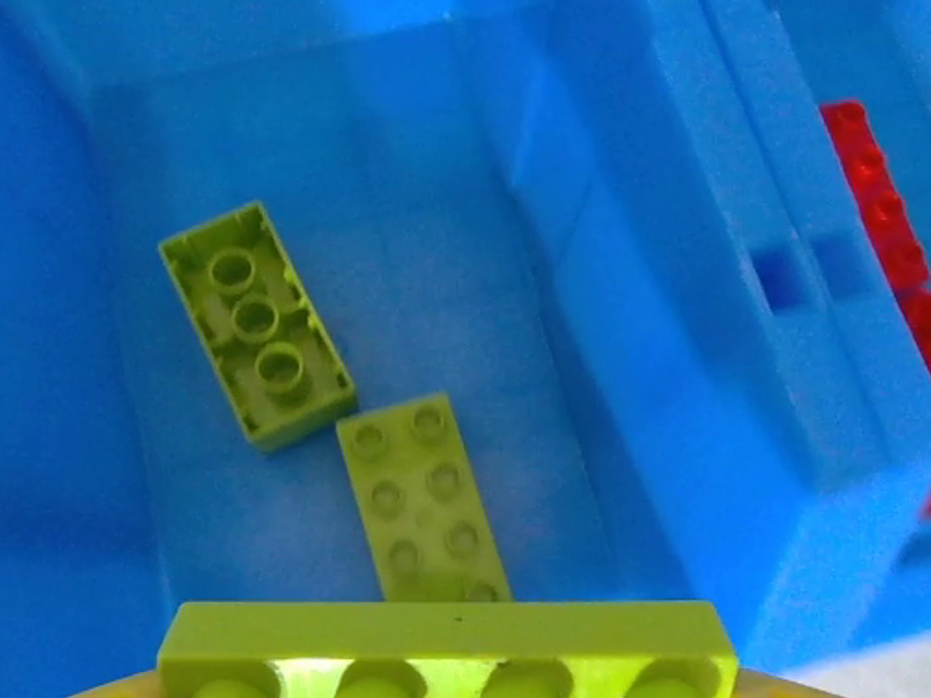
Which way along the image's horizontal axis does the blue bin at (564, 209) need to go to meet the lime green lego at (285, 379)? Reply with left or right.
left

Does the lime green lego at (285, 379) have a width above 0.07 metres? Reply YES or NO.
NO

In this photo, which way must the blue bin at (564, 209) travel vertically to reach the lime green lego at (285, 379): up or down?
down

